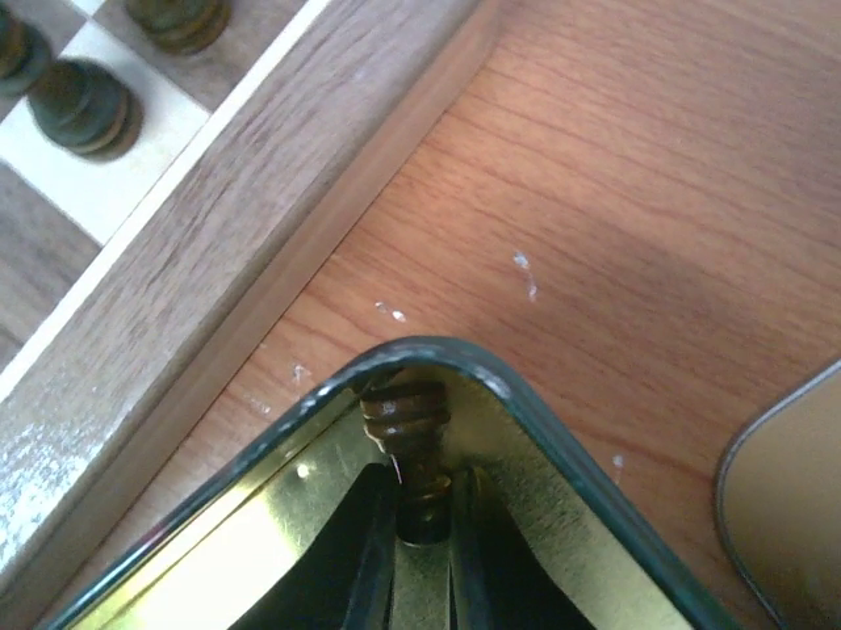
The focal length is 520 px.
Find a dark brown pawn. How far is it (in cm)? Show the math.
Pixel: (181, 26)
Opposite edges: (141, 27), (225, 27)
Size in the image = 225 - 141 = 84 px
Physical size ~ 1.4 cm
Distance = focal length * physical size / size in the image = 520 * 1.4 / 84 = 8.7 cm
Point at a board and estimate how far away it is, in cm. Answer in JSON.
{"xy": [279, 130], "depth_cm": 8.7}
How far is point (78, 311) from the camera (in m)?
0.087
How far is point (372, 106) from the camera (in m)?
0.087
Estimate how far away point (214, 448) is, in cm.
10.8
